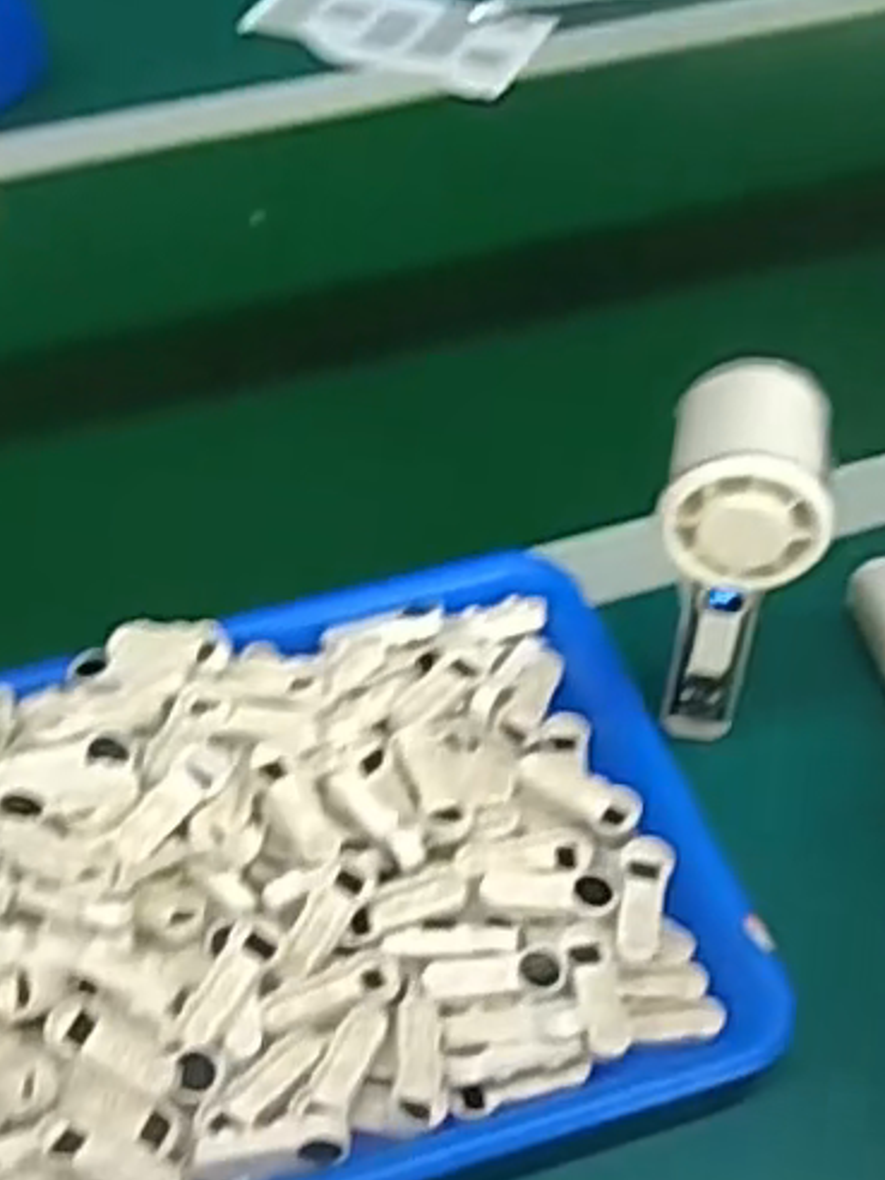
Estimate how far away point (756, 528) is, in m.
0.489
